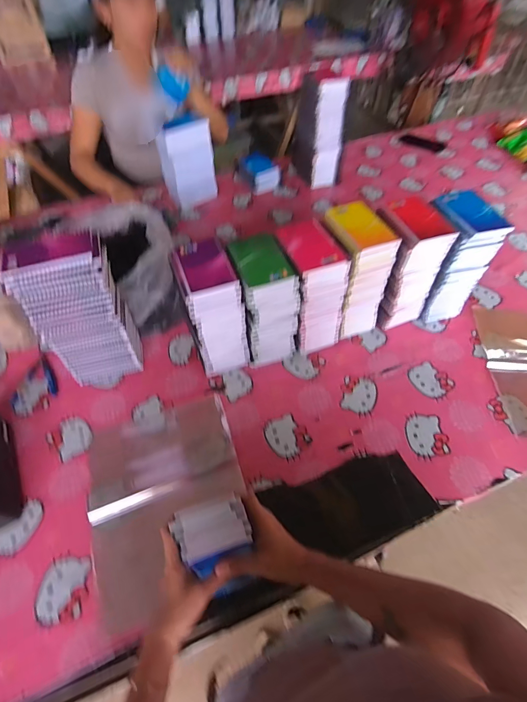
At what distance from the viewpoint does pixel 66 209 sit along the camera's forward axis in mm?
1144

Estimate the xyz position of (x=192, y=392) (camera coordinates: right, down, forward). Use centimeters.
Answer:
(-14.4, 8.5, 71.7)

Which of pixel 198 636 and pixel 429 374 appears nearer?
pixel 198 636

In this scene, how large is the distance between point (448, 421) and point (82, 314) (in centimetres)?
69.2

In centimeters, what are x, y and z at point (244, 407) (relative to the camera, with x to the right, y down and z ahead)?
(-3.7, 11.2, 69.0)

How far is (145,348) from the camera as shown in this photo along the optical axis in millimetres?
789

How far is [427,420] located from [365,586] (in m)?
0.343

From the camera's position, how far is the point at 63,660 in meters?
0.474

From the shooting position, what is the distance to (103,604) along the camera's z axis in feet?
1.663

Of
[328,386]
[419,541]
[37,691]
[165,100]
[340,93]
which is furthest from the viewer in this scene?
[419,541]

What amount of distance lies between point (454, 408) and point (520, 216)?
770mm

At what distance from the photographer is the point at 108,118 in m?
1.154

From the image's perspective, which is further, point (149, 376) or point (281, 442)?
point (149, 376)

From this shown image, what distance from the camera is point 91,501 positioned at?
23.29 inches

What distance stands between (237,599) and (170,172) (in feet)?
3.522

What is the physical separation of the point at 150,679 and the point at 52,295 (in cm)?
52.8

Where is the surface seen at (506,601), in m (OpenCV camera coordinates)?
(0.846, 0.874, 1.220)

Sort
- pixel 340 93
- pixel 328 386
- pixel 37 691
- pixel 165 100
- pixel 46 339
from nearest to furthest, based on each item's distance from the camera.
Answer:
1. pixel 37 691
2. pixel 46 339
3. pixel 328 386
4. pixel 340 93
5. pixel 165 100

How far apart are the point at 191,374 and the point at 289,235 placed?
34.6cm

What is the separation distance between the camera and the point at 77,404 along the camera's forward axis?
27.99 inches

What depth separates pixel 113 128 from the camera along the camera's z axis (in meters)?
1.182

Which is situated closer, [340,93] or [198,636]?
[198,636]

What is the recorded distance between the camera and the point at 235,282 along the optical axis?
1.837 ft
